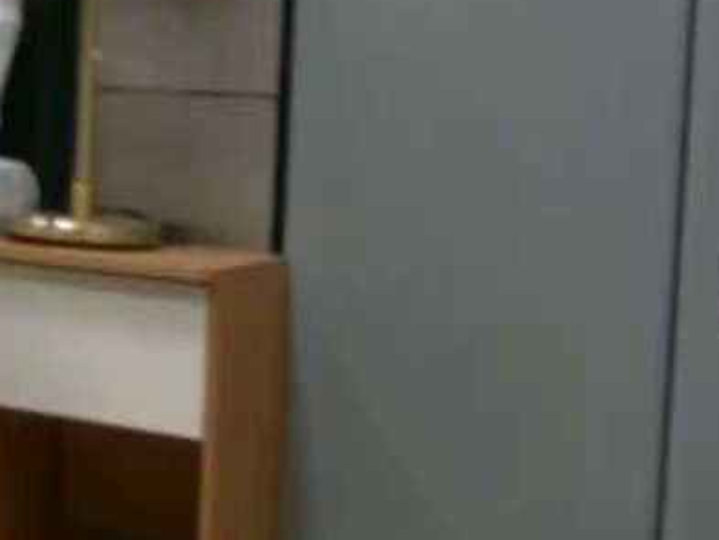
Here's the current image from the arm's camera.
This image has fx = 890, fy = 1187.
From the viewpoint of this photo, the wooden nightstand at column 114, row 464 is 1.41 m away.
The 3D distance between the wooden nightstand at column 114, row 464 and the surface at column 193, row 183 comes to 0.36 m.
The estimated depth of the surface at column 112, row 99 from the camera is 1.40 m.
